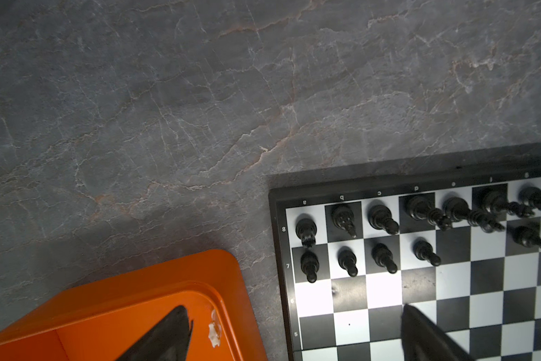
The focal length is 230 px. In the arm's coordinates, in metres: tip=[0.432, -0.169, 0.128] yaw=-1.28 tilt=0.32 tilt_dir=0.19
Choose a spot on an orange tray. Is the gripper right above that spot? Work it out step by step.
Orange tray: pixel (63, 343)
Going straight down, the gripper lands at: (289, 228)
Gap right in the image ≈ -0.218 m
Gap up in the image ≈ -0.110 m
Image right, in the arm's axes = (cos(yaw), sin(yaw)) = (cos(-1.28), sin(-1.28)) = (0.287, -0.958)
Image up, in the arm's axes = (-sin(yaw), cos(yaw)) = (0.958, 0.287)
Move = gap right · image right + gap up · image up = -0.218 · (0.287, -0.958) + (-0.110) · (0.958, 0.287) = (-0.168, 0.177) m
Target = tip + move = (0.432, -0.169) + (-0.168, 0.177) = (0.264, 0.008) m
Distance to move = √((-0.168)² + 0.177²) = 0.244 m
Lined up (within 0.02 m)? 0.244 ≥ 0.02, so no
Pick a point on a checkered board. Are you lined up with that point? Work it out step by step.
Checkered board: pixel (498, 296)
Going straight down, the gripper lands at: (289, 228)
Gap right in the image ≈ 0.192 m
Gap up in the image ≈ -0.062 m
Image right, in the arm's axes = (cos(yaw), sin(yaw)) = (cos(-1.28), sin(-1.28)) = (0.287, -0.958)
Image up, in the arm's axes = (-sin(yaw), cos(yaw)) = (0.958, 0.287)
Move = gap right · image right + gap up · image up = 0.192 · (0.287, -0.958) + (-0.062) · (0.958, 0.287) = (-0.004, -0.202) m
Target = tip + move = (0.432, -0.169) + (-0.004, -0.202) = (0.428, -0.371) m
Distance to move = √((-0.004)² + (-0.202)²) = 0.202 m
Lined up (within 0.02 m)? 0.202 ≥ 0.02, so no
